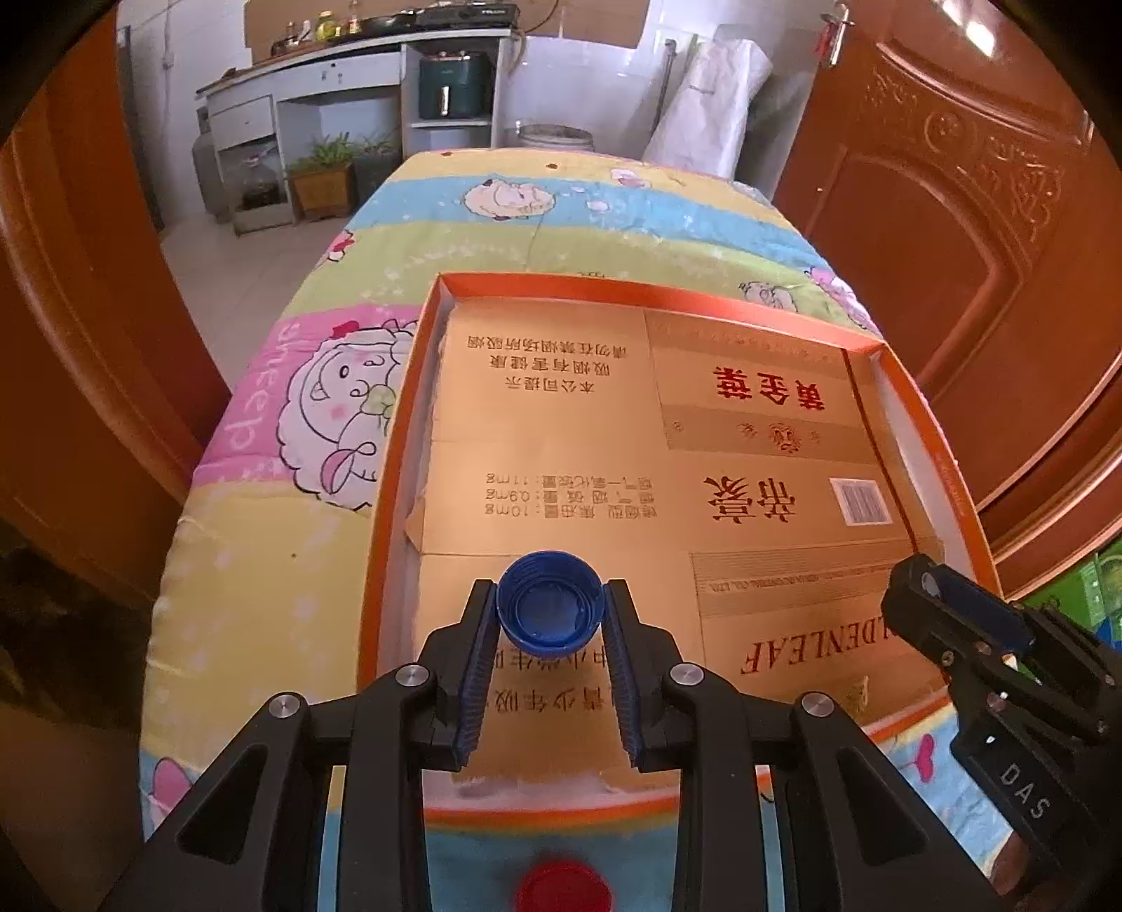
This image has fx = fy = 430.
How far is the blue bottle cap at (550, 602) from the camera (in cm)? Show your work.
Actual size ≈ 3.1 cm
Endpoints: (543, 550), (559, 658)
Apparent size = √((559 − 543)² + (658 − 550)²) = 109 px
Depth = focal length × actual size / apparent size = 430 × 3.1 / 109 = 12.2 cm
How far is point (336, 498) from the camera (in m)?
0.162
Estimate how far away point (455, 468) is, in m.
0.169
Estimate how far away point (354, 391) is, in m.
0.193
